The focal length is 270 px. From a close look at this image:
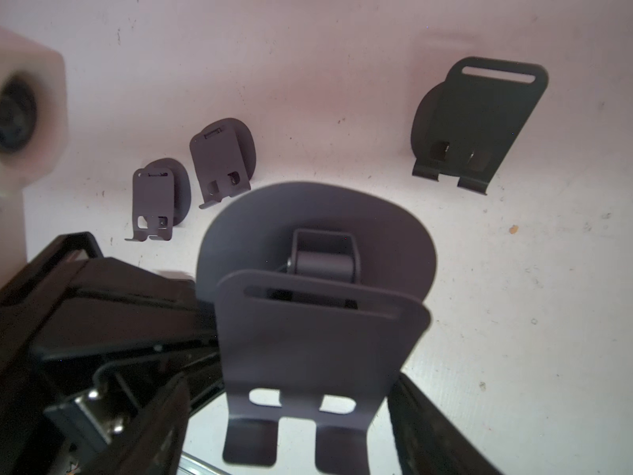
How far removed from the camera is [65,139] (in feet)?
0.24

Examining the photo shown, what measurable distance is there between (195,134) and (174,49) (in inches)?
4.29

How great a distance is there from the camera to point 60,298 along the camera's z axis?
0.09 m

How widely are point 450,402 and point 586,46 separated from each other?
31.5 centimetres

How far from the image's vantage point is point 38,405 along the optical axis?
0.245 feet

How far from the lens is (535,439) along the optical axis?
0.26 meters

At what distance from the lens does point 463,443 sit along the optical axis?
6.7cm

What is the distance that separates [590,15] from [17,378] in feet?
1.36

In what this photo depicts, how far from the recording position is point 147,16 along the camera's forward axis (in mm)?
331

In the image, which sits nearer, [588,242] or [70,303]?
[70,303]

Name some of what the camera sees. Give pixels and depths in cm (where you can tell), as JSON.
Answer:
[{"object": "dark grey phone stand", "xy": [319, 328]}, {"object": "white table", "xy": [160, 202], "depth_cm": 30.8}]

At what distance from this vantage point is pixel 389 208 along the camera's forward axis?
7.8cm

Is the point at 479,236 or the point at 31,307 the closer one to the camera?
the point at 31,307

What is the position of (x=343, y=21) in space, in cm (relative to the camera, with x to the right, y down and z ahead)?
(2.7, -21.1, 28.3)

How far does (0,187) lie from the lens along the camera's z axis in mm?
58

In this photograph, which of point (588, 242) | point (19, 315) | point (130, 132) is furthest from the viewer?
point (130, 132)

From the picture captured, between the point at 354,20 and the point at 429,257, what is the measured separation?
290mm

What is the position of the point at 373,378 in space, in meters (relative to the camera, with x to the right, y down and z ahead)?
(0.018, 0.042, 0.087)
